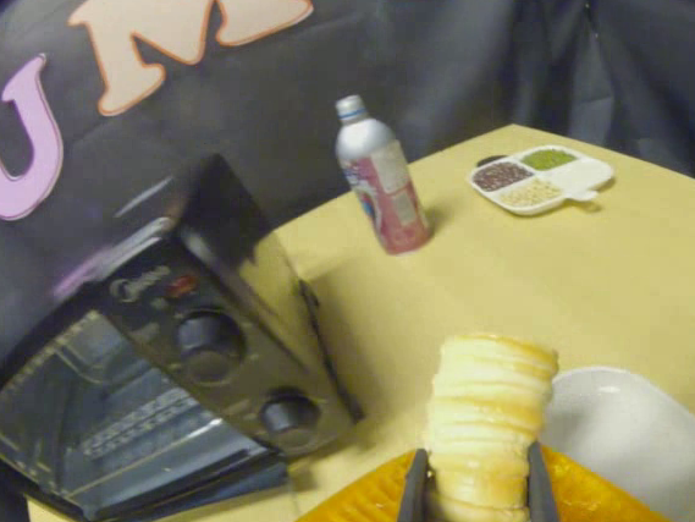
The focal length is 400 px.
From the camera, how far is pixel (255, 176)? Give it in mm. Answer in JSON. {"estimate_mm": 646}
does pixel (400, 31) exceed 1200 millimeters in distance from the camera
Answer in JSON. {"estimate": false}
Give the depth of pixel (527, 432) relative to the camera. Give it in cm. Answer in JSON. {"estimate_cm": 11.6}
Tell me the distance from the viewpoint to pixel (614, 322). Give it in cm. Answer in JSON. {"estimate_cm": 23.5}
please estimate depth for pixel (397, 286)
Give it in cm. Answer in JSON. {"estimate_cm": 37.4}
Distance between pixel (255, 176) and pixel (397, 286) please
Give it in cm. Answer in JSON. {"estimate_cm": 38.9}
